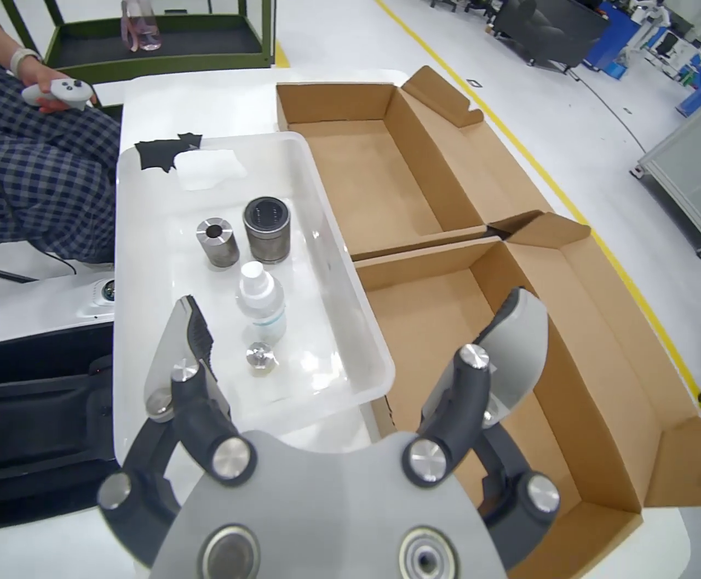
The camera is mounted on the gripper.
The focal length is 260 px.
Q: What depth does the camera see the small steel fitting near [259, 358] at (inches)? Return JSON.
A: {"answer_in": 10}
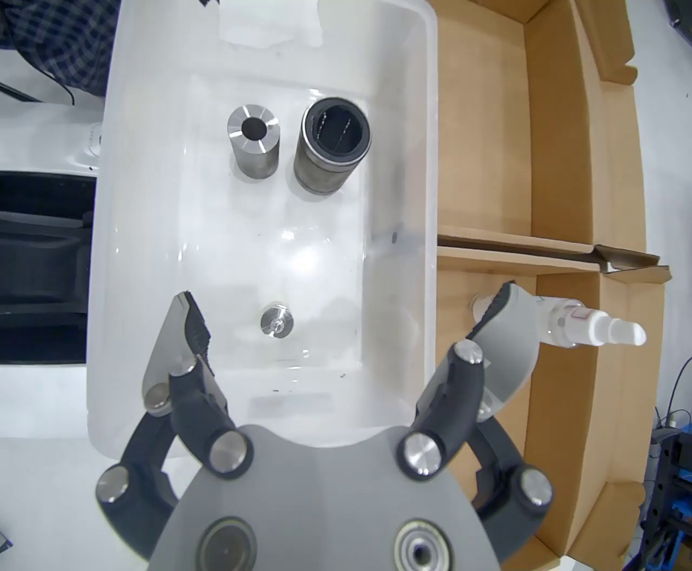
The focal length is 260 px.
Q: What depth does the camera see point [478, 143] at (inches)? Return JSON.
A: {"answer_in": 11}
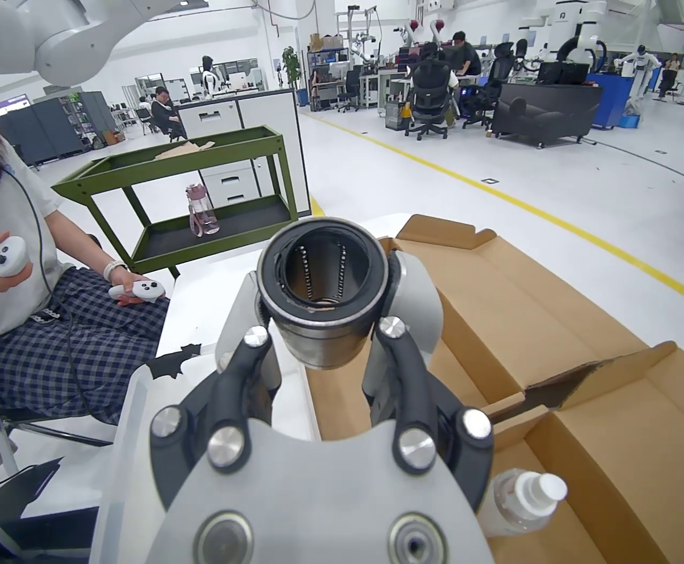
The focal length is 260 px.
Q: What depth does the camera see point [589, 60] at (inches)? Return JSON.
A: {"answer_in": 105}
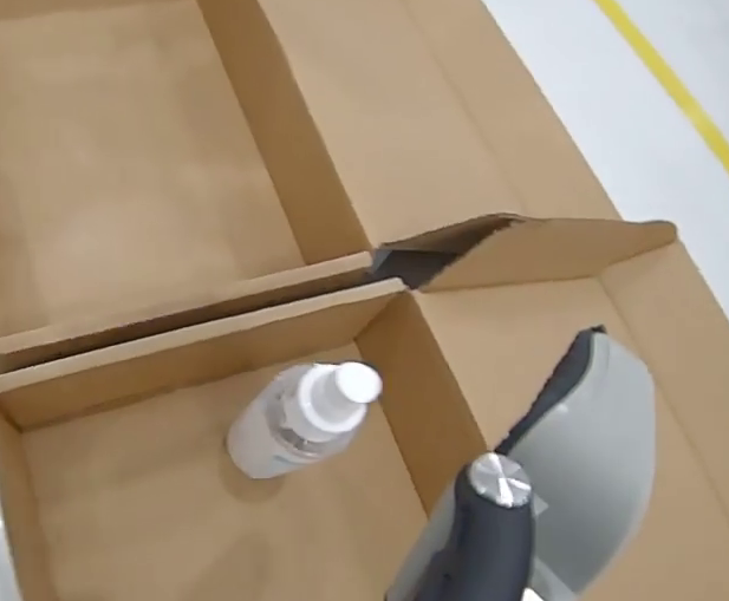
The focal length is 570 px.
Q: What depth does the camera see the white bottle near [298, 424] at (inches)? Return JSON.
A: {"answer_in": 8}
